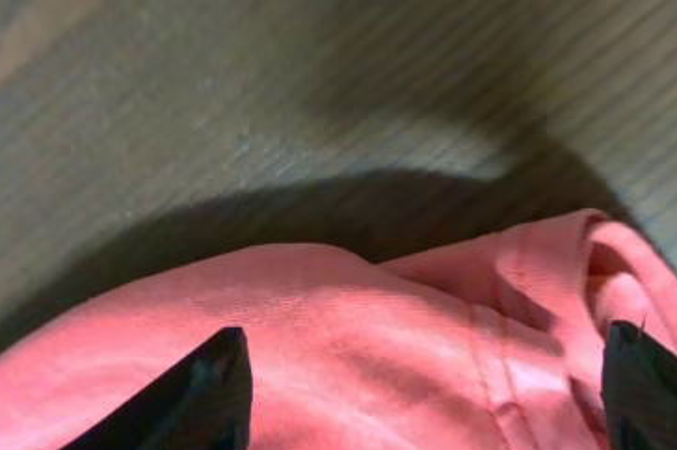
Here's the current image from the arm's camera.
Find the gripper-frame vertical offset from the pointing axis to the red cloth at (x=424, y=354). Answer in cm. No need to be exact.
down: 3cm
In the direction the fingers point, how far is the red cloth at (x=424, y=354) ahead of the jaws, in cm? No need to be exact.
4cm
